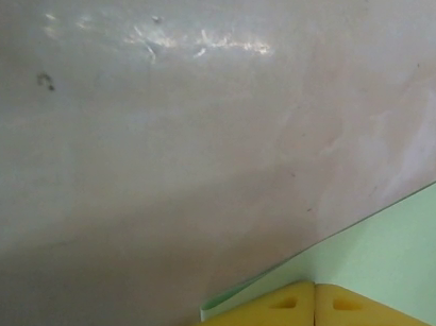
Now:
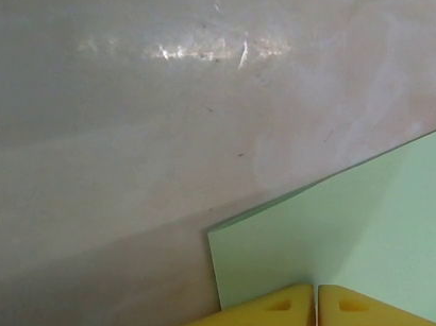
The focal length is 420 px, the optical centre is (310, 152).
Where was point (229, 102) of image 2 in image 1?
[306, 168]
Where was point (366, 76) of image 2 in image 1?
[406, 141]
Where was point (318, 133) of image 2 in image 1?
[366, 189]
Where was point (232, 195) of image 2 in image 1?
[297, 243]
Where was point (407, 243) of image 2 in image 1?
[417, 277]
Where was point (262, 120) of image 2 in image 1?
[327, 181]
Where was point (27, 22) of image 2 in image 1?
[178, 113]
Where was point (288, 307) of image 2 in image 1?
on the gripper
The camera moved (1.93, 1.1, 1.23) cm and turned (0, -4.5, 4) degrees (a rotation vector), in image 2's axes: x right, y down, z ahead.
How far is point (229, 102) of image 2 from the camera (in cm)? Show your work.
In image 1: (306, 168)
Lens distortion: small
Corrected for the turn = (306, 168) rotated by (0, 4.5, -4) degrees = (340, 167)
Disparity in x = 340 - 229 = 111 px
Pixels from centre = 340 - 310 = 30 px
Depth = (focal length * move right - pixels from centre * move ahead) / disparity = (420 * 1.93 - 30 * 1.23) / 111 = (810.6 - 36.9) / 111 = 773.7 / 111 = 7.0 cm
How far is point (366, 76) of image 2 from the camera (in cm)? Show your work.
In image 1: (406, 141)
Lens distortion: small
Corrected for the turn = (406, 141) rotated by (0, 4.5, -4) degrees = (440, 133)
Disparity in x = 440 - 366 = 74 px
Pixels from centre = 440 - 310 = 130 px
Depth = (focal length * move right - pixels from centre * move ahead) / disparity = (420 * 1.93 - 130 * 1.23) / 74 = (810.6 - 159.9) / 74 = 650.7 / 74 = 8.8 cm
